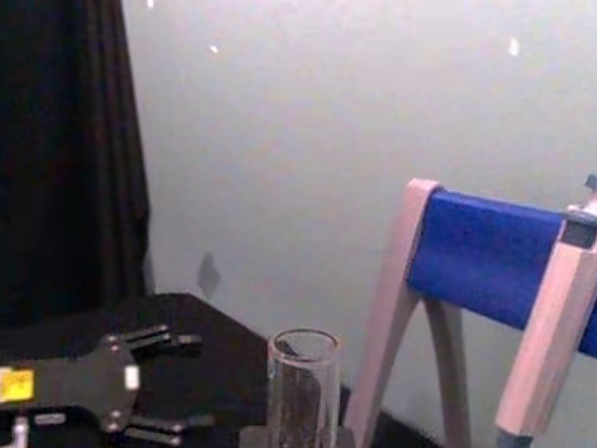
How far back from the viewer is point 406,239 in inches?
15.80

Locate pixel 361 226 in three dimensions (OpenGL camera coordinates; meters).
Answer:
(0.065, -0.003, -0.611)

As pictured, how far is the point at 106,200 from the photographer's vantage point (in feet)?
3.18

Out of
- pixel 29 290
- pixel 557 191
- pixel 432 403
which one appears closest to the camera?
pixel 557 191

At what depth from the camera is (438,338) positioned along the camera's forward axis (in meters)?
0.46

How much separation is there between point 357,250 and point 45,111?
23.54 inches

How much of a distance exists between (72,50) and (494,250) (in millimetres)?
822

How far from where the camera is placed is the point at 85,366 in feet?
1.34

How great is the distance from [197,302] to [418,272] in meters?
0.56

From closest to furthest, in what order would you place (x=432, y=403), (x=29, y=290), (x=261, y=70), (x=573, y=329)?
(x=573, y=329) → (x=432, y=403) → (x=261, y=70) → (x=29, y=290)

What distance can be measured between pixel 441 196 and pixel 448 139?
0.13 meters

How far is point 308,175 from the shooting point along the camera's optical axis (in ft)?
2.18

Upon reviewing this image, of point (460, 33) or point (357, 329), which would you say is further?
point (357, 329)

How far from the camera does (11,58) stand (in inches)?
35.10

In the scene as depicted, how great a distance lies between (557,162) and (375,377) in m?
0.20

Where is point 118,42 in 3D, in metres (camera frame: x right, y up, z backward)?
(-0.295, 0.296, -0.965)

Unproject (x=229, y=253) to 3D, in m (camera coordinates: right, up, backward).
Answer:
(-0.099, -0.042, -0.831)

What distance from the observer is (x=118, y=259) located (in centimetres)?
99.9

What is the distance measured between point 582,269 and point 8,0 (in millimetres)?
901

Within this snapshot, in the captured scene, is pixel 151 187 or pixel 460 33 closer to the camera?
pixel 460 33

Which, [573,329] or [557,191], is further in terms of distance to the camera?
[557,191]

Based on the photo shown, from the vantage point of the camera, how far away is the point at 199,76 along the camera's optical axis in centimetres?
81.4

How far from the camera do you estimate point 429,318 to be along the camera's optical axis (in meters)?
0.45
